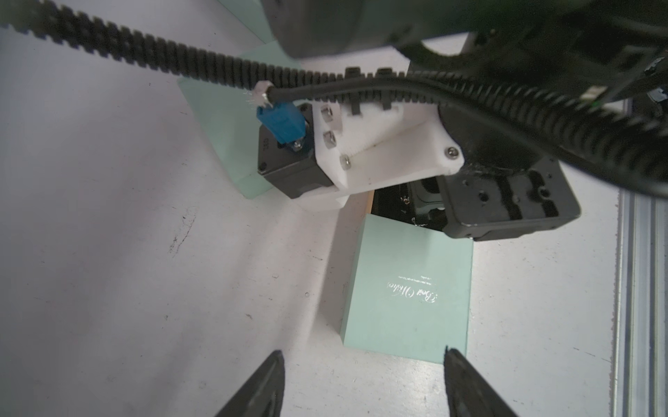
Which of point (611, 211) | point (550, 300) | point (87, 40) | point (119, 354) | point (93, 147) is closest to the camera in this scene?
point (87, 40)

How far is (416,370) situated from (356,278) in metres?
0.095

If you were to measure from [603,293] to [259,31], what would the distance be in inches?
16.36

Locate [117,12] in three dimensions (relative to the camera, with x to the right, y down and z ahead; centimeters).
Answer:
(-20.7, -17.3, 21.4)

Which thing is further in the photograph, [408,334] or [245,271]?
[245,271]

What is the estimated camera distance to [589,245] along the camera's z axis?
0.797ft

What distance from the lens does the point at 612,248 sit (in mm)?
246

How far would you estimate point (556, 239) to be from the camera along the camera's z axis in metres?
0.238

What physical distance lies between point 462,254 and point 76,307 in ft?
0.942

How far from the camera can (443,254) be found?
0.182 meters

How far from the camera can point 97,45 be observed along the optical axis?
0.064m

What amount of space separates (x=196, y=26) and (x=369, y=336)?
11.79 inches

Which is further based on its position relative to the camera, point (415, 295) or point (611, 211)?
point (611, 211)

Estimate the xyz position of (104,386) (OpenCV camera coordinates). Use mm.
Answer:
(-164, 110, 159)

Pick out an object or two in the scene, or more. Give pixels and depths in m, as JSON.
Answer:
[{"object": "sleeve", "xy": [408, 288], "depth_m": 0.173}]

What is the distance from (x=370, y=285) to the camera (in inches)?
6.63

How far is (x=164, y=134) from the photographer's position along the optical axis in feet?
0.651

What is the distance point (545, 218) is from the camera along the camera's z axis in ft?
0.335
